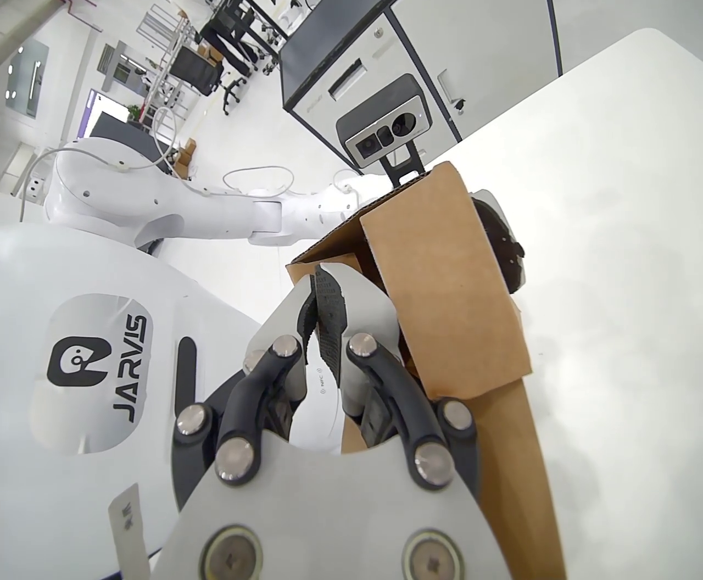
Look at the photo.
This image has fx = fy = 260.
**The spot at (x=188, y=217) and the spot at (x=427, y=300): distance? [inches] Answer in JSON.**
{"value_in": 15.0}

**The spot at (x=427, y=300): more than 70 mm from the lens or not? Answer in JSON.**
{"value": true}

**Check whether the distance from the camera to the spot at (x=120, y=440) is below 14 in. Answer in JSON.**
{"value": true}

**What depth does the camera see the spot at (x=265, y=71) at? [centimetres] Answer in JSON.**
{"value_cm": 320.5}

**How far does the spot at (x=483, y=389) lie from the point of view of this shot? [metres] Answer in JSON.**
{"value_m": 0.088}

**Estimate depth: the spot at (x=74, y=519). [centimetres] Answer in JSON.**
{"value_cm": 13.0}

